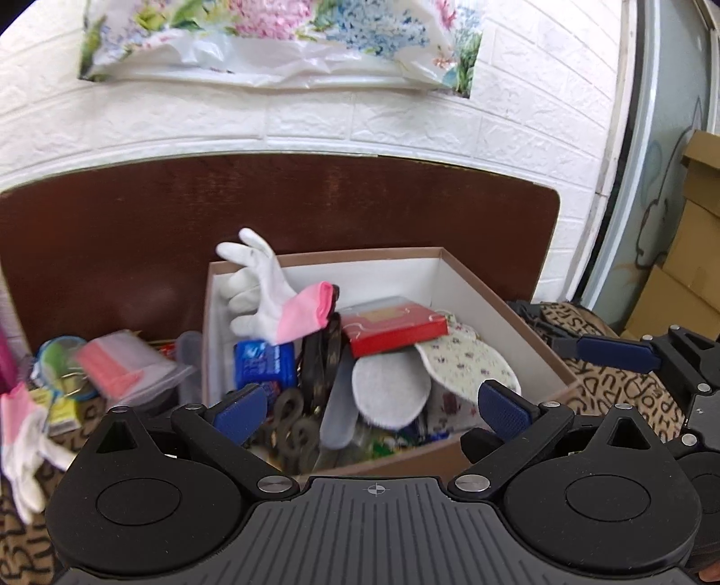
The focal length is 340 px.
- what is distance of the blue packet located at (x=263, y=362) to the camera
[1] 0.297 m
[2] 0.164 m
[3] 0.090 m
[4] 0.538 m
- 1
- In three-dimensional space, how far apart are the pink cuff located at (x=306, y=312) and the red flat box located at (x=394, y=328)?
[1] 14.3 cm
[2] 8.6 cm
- 2
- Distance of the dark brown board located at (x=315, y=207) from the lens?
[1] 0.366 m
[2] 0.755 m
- 1
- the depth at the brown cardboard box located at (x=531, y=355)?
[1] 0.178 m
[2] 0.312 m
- 2
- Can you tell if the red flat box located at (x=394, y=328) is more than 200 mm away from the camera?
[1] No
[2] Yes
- 2
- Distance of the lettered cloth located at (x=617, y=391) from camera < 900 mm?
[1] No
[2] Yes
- 2
